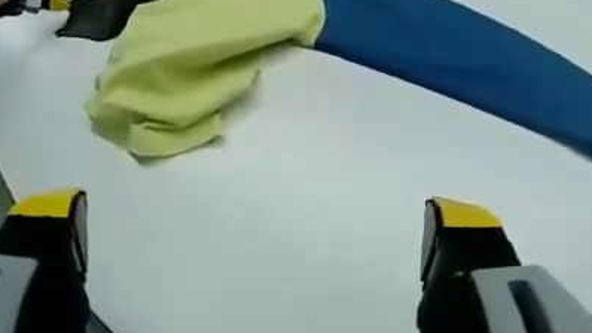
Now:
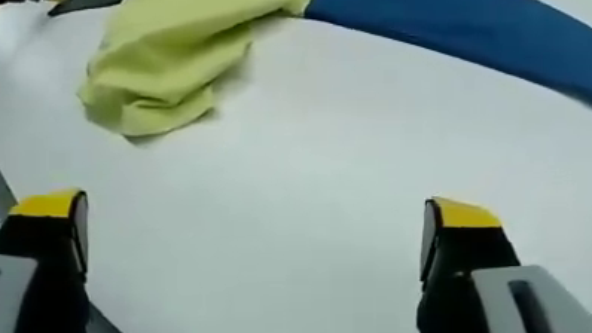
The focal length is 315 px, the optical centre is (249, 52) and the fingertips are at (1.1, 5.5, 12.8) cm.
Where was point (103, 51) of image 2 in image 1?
[112, 66]
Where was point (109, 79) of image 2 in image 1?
[118, 98]
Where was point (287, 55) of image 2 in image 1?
[295, 86]
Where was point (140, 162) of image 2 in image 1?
[146, 182]
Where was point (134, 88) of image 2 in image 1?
[143, 110]
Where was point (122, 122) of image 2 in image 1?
[129, 140]
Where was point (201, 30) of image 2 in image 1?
[212, 54]
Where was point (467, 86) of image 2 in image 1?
[467, 129]
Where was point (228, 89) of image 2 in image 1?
[235, 116]
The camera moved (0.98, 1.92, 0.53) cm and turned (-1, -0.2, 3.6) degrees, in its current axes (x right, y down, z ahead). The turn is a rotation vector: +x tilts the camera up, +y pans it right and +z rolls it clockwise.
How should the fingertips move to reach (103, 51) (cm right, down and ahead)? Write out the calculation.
Same point in image 1: (112, 66)
Lens distortion: too large to triangulate
Depth: about 27.0 cm
Right of the camera: about -13.5 cm
Down from the camera: about -0.1 cm
From the fingertips = (right, down, depth) - fingertips = (-13.5, -0.1, 27.0) - (1.1, 5.5, 12.8) = (-14.6, -5.6, 14.2) cm
Between the fingers? no
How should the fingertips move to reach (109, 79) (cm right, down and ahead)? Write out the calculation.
Same point in image 1: (118, 98)
Lens distortion: too large to triangulate
Depth: about 25.2 cm
Right of the camera: about -12.1 cm
Down from the camera: about 2.3 cm
From the fingertips = (right, down, depth) - fingertips = (-12.1, 2.3, 25.2) - (1.1, 5.5, 12.8) = (-13.2, -3.2, 12.4) cm
Between the fingers? no
